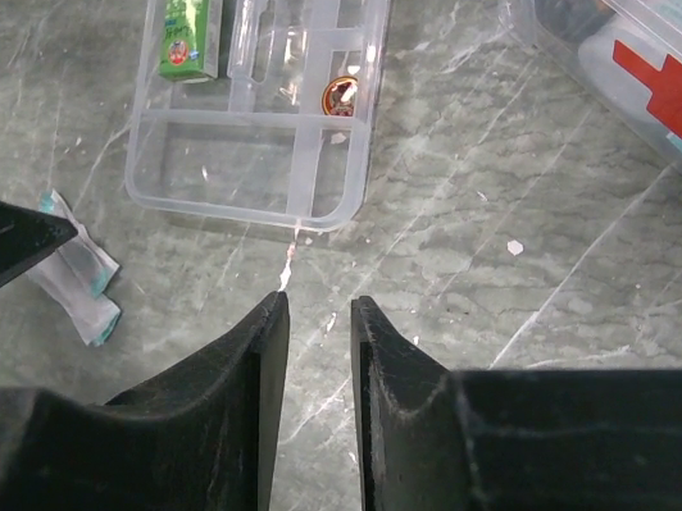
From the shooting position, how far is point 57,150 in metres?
0.370

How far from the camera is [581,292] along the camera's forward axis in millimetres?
234

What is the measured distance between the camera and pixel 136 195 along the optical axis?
333 millimetres

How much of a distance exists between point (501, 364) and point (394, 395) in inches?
7.47

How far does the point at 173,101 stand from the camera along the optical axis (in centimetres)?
32.9

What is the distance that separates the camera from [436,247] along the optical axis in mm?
260

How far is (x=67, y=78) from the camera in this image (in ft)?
1.205

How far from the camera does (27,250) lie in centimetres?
30.1

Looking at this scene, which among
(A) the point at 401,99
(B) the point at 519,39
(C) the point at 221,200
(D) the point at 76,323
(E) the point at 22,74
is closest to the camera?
(B) the point at 519,39

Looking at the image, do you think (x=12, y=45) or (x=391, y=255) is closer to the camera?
(x=391, y=255)

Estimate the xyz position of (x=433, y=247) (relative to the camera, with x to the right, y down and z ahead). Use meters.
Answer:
(0.048, -0.004, 0.261)

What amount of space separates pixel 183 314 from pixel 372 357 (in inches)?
9.90

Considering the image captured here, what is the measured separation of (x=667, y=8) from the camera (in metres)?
0.120

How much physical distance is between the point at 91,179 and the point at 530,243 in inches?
11.66

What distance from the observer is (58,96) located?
0.371 metres

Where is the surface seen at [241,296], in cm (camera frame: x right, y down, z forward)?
(-6.0, 2.5, 30.6)

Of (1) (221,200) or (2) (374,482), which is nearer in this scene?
(2) (374,482)

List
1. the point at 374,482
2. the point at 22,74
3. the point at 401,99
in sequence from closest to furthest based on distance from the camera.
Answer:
1. the point at 374,482
2. the point at 401,99
3. the point at 22,74

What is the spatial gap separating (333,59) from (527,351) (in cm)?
18.8

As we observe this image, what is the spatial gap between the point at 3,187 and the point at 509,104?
38.1 cm

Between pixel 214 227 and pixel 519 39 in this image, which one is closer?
pixel 519 39

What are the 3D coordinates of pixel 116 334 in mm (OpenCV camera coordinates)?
(-154, 54, 345)

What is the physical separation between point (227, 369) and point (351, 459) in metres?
0.212
